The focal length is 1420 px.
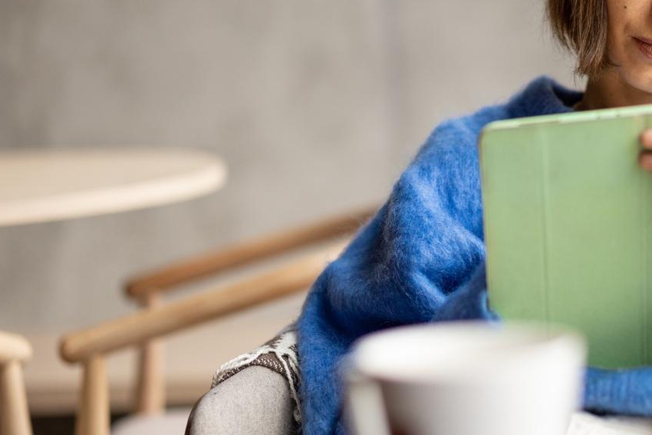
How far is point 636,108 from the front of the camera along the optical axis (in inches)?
42.2

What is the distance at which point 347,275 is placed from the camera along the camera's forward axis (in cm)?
157

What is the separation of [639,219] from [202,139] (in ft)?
8.53

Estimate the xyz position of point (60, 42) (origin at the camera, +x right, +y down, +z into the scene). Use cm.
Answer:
(-67, -44, 370)

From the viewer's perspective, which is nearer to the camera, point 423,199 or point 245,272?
point 423,199

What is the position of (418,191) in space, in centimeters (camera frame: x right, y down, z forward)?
(10, -3, 157)

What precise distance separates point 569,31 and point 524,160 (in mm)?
594

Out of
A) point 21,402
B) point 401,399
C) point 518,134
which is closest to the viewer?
point 401,399

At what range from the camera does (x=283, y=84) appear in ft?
11.8

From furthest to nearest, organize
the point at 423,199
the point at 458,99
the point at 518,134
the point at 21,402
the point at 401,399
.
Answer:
the point at 458,99
the point at 21,402
the point at 423,199
the point at 518,134
the point at 401,399

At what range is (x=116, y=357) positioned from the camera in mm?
3104

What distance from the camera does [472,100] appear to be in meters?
3.51

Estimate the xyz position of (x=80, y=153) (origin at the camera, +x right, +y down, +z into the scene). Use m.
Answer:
(-0.53, -0.14, 3.16)

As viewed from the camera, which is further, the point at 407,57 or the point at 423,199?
the point at 407,57

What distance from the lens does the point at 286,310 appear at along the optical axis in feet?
11.8

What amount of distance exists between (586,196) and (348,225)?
5.19 ft

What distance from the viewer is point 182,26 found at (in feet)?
11.9

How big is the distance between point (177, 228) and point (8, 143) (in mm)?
482

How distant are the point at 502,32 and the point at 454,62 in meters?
0.14

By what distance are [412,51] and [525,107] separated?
1827 millimetres

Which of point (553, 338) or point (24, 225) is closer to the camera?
point (553, 338)

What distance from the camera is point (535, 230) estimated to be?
3.86 ft

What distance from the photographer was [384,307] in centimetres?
151
